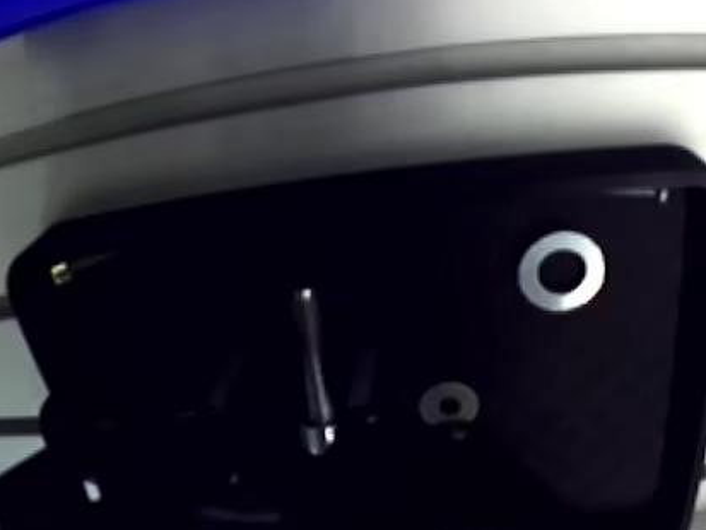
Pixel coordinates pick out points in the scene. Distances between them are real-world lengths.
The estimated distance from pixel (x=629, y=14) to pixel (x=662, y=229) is 5.8 cm.
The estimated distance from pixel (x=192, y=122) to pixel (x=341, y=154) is 4.0 cm.
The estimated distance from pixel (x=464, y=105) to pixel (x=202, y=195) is 7.2 cm.
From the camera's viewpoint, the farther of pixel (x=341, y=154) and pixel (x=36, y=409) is pixel (x=36, y=409).
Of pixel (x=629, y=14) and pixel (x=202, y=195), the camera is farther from pixel (x=202, y=195).
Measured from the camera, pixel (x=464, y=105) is 15.7 cm away.
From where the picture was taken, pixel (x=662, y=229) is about 16.0 cm away.
